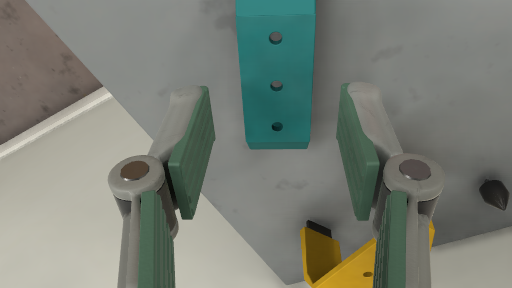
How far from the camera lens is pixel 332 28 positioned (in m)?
0.184

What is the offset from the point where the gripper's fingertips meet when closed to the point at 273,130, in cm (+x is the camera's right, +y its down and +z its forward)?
(0.2, -0.2, 3.9)

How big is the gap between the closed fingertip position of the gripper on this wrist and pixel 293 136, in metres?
0.042

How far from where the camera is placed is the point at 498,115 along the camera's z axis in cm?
20.9

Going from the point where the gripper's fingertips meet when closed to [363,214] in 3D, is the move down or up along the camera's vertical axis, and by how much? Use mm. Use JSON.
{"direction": "down", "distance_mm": 25}

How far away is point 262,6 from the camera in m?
0.143

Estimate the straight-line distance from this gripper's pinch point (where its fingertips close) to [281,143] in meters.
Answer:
0.047

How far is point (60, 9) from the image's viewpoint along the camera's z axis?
18.5 centimetres

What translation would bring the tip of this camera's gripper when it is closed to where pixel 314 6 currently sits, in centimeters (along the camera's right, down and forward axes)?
(1.5, -4.7, 0.5)

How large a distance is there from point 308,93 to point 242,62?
31 mm

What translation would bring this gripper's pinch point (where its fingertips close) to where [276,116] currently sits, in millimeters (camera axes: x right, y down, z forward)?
(3, -8, 34)

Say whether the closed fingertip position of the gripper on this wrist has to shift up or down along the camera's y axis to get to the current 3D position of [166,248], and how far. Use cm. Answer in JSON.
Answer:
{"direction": "down", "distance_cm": 3.0}

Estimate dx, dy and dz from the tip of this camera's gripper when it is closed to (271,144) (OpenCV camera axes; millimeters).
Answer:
(1, 4, 48)

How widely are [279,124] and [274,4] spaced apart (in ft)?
0.249

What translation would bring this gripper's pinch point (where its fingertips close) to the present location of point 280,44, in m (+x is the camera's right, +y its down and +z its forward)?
(0.003, -0.035, 0.013)

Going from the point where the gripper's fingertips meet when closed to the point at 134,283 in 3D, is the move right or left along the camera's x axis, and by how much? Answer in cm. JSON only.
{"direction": "left", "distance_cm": 3.1}

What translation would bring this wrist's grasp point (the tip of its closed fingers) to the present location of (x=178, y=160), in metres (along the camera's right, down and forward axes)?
(-0.028, 0.009, -0.028)

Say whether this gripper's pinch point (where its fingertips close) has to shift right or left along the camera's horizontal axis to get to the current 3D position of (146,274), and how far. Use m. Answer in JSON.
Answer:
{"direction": "left", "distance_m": 0.029}

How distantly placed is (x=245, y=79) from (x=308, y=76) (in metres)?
0.026

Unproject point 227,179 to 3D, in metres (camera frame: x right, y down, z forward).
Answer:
(-0.019, 0.023, 0.250)
